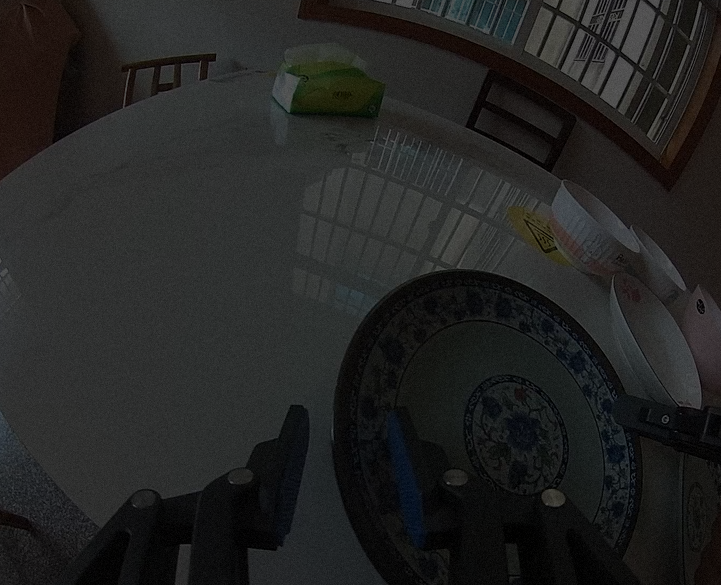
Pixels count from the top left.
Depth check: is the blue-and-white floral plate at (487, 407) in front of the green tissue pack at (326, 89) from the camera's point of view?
Yes.
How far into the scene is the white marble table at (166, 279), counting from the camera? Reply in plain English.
The white marble table at (166, 279) has a depth from the camera of 0.16 metres.
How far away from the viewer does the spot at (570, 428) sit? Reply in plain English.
From where the picture was taken, the spot at (570, 428) is about 0.15 metres away.
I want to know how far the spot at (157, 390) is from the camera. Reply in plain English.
The distance between the lens and the spot at (157, 390) is 0.12 metres.
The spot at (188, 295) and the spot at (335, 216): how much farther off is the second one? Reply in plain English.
The additional distance from the camera to the spot at (335, 216), beyond the spot at (188, 295), is 0.08 metres.
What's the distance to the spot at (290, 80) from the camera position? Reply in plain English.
The spot at (290, 80) is at a depth of 0.37 metres.
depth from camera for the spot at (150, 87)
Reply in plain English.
The z-distance from the camera to the spot at (150, 87) is 1.02 metres.
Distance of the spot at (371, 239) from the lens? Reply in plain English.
The camera sees the spot at (371, 239) at a depth of 0.23 metres.
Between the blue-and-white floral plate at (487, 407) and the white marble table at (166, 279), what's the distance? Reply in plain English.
The 3D distance between the blue-and-white floral plate at (487, 407) and the white marble table at (166, 279) comes to 0.19 metres.
